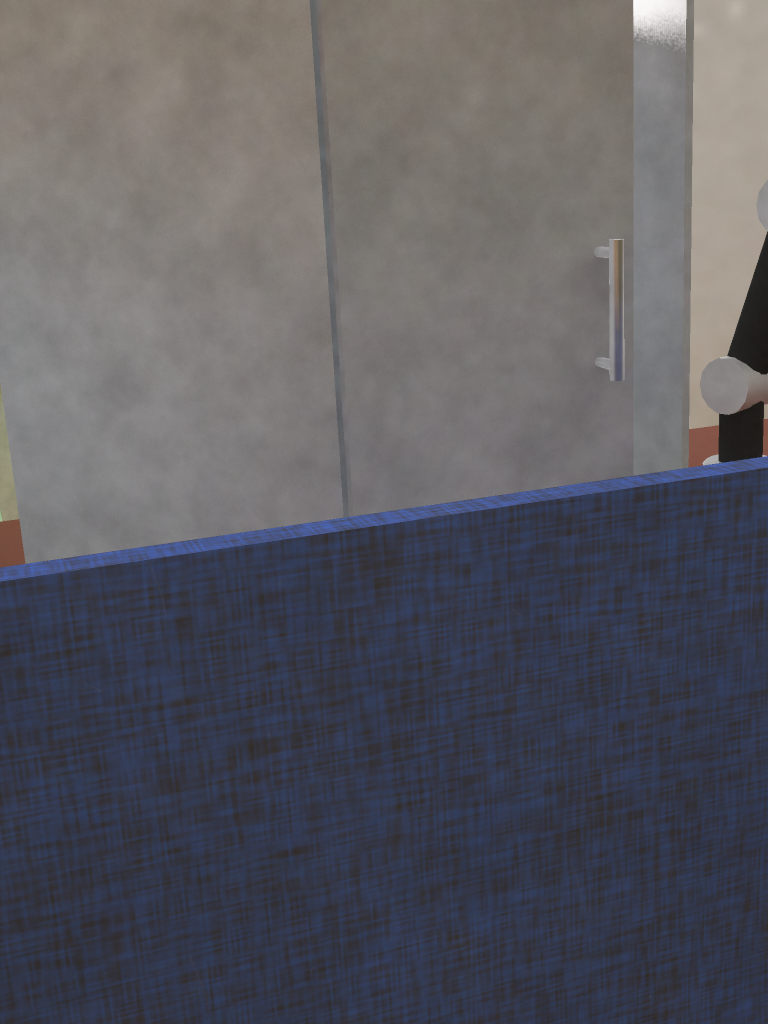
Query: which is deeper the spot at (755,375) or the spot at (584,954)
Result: the spot at (755,375)
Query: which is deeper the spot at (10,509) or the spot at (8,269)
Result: the spot at (10,509)
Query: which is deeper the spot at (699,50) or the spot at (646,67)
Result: the spot at (699,50)
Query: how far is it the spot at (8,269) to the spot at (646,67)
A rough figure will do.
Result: 0.61 meters
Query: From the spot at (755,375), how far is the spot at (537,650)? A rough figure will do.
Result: 0.89 meters
